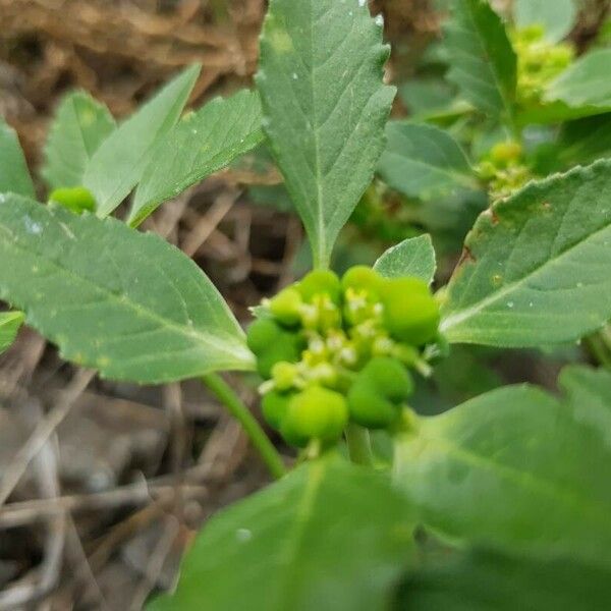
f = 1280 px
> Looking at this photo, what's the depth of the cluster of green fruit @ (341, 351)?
It's about 9.3 centimetres away.
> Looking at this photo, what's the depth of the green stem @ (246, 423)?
It's about 13.1 centimetres away.
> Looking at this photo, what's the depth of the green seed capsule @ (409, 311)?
It's about 9.2 centimetres away.
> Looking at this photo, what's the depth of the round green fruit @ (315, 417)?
It's about 8.9 centimetres away.
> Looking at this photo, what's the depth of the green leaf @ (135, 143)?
It's about 12.5 centimetres away.
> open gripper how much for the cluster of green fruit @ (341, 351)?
My estimate is 1.5 centimetres.
